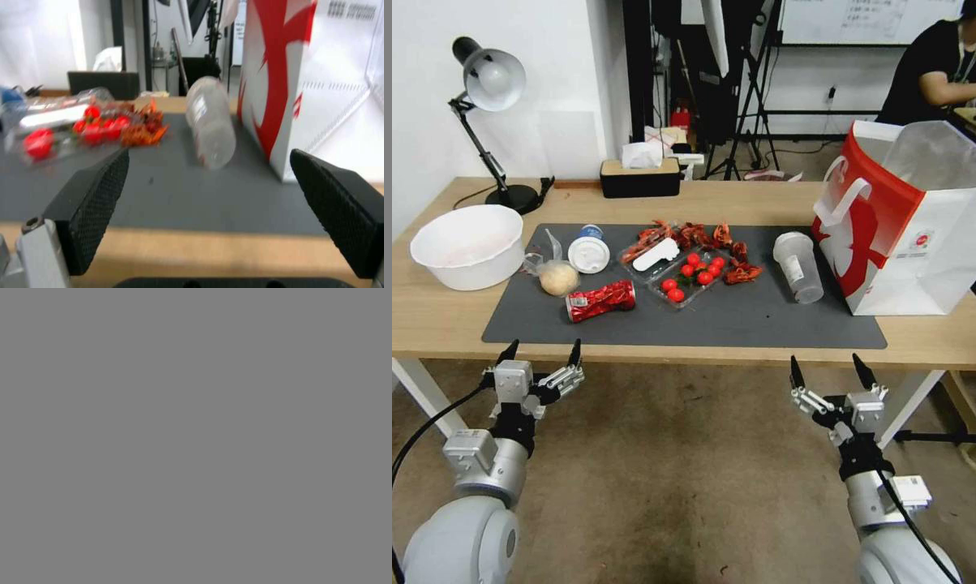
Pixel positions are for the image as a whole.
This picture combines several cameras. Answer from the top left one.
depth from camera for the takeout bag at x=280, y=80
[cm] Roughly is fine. Approximately 26 centimeters.
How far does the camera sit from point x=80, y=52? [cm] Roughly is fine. Approximately 75 centimeters.
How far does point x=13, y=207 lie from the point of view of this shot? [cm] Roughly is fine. Approximately 22 centimeters.
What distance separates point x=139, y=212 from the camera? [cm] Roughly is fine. Approximately 21 centimeters.
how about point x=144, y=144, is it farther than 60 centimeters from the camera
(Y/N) N.
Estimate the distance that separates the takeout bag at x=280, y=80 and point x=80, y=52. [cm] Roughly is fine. Approximately 77 centimeters.
